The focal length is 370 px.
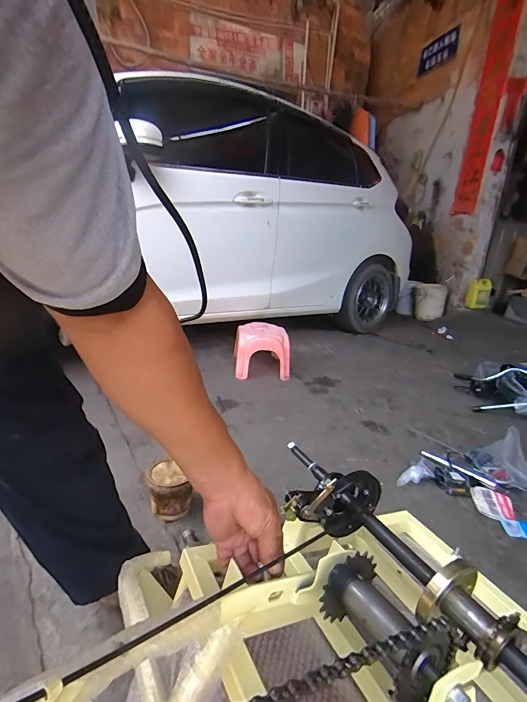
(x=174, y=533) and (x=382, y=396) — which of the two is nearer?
(x=174, y=533)

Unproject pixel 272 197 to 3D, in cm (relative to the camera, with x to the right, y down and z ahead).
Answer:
(4.6, -79.5, 189.8)

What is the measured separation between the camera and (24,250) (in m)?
0.198

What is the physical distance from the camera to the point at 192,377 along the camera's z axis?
1.089 ft

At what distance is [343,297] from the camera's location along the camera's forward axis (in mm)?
2462

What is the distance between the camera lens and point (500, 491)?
1173 mm

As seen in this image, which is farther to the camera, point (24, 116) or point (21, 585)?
point (21, 585)

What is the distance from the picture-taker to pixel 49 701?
229mm

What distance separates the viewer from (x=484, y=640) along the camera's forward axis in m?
0.371

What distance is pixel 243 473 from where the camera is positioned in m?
0.388

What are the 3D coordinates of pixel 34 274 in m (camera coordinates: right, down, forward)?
(-0.135, -0.045, 0.216)

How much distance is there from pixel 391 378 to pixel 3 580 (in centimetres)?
186.2

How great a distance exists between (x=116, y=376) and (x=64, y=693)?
8.36 inches

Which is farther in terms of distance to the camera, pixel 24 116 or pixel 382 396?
pixel 382 396

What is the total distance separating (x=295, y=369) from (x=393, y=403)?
0.540m

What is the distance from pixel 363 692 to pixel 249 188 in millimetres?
1904

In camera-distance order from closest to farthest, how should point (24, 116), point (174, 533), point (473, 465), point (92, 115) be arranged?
1. point (24, 116)
2. point (92, 115)
3. point (174, 533)
4. point (473, 465)

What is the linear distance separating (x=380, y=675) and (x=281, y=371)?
148.5 centimetres

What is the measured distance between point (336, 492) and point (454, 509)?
0.785m

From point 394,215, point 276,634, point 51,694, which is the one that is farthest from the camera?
point 394,215

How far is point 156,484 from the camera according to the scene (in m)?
0.906

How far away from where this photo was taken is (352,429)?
4.800 feet

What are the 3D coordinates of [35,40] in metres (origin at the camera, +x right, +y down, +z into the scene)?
(-0.081, -0.111, 0.131)
